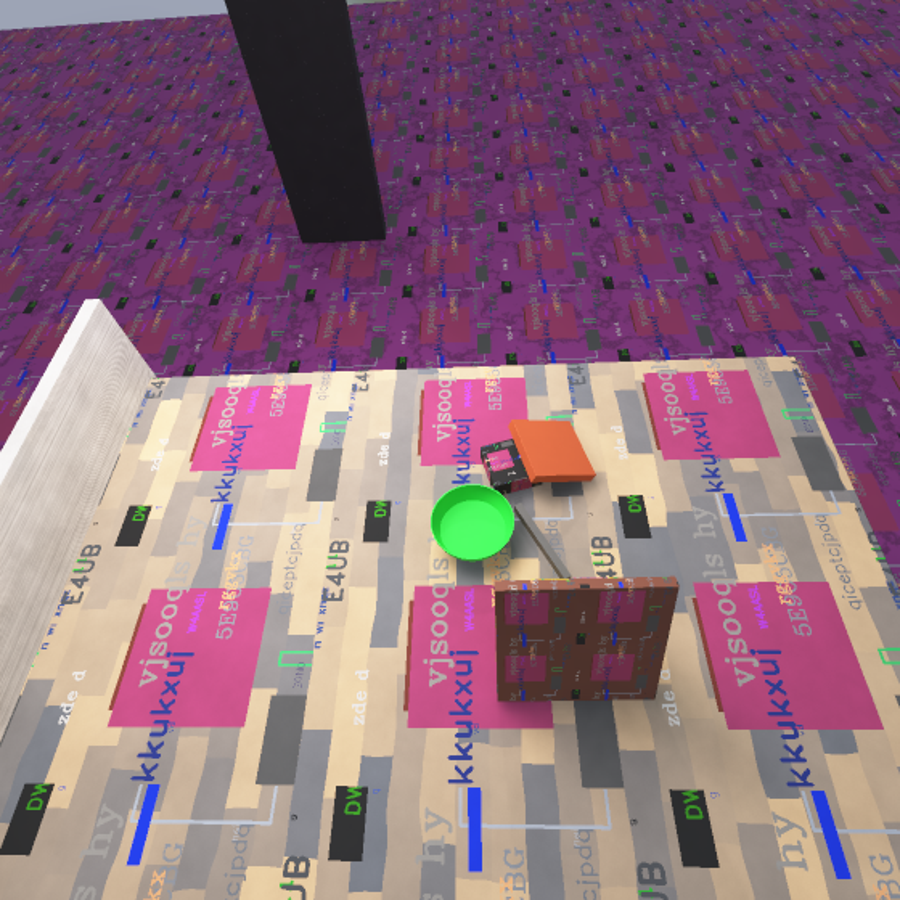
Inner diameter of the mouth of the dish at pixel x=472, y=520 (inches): 3.8
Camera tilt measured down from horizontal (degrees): 55
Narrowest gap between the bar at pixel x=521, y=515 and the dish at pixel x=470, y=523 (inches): 0.5
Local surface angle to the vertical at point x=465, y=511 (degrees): 89
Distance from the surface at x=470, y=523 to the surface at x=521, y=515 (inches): 2.5
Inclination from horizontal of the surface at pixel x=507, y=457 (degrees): 0
